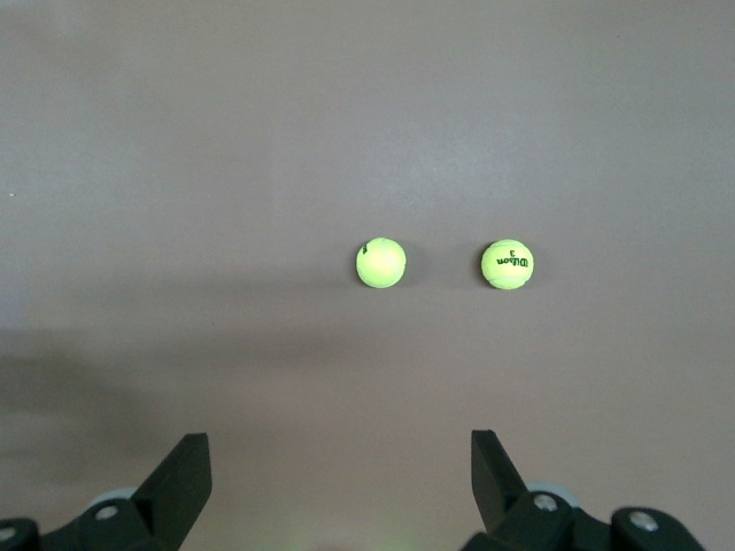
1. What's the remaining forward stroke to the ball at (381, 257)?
around 41.8 cm
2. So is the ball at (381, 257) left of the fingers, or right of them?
right
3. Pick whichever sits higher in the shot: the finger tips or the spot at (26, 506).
the finger tips
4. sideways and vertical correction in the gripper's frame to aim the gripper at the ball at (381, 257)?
3.0 cm to the right / 3.7 cm up
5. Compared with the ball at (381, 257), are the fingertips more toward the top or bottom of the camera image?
bottom
